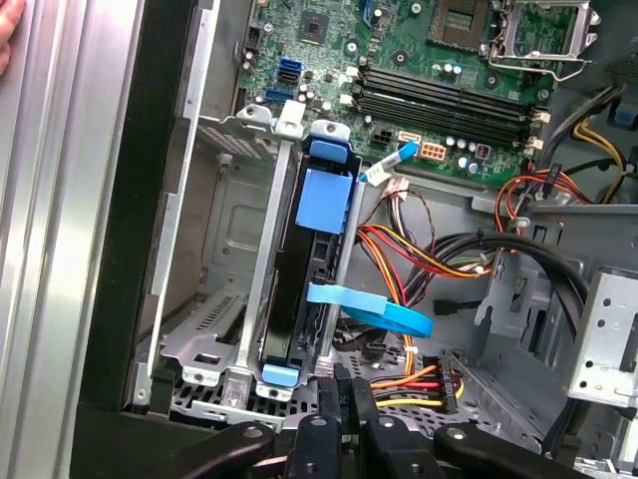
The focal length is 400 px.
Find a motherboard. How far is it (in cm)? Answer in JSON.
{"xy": [400, 70], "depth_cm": 30.7}
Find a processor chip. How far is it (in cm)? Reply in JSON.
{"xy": [457, 25], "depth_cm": 30.6}
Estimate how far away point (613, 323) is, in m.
0.180
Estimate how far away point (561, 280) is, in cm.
23.7
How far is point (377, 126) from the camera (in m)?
0.309
